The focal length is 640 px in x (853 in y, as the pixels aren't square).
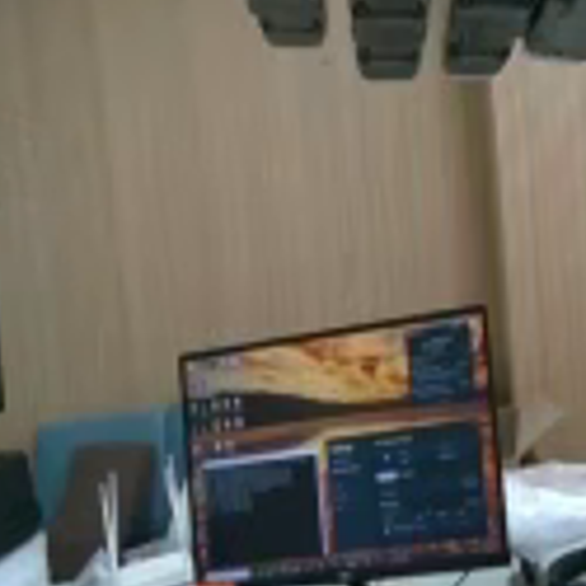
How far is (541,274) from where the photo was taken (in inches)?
94.37

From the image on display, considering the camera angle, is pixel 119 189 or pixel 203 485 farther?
pixel 119 189

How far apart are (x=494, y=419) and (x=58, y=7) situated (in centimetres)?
244.8

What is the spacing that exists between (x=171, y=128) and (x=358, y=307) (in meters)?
0.959

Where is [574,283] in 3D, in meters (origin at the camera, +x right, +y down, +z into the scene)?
(1.078, -0.027, 2.384)

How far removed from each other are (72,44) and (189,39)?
0.494 m

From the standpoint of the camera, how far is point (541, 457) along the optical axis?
2420mm

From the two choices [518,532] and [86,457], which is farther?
[86,457]

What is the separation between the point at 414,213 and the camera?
2643 mm

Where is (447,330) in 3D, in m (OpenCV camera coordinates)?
(0.250, 0.046, 1.018)

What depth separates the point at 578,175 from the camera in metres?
2.386

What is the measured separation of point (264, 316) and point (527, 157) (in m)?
1.153

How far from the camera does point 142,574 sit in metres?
1.395

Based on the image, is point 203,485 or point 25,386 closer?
point 203,485

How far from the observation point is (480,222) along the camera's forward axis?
8.581 ft

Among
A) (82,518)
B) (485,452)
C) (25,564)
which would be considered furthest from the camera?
(82,518)

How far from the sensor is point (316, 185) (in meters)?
2.682

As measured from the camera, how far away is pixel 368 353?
1047 millimetres

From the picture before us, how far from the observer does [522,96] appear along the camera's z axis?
2.414 metres

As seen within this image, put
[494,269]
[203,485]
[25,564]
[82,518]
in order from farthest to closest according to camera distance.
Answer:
[494,269]
[82,518]
[25,564]
[203,485]

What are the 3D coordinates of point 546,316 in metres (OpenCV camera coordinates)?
(0.971, 0.068, 2.393)

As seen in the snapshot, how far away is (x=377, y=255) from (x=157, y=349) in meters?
0.969

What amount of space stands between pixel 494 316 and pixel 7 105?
7.026 ft
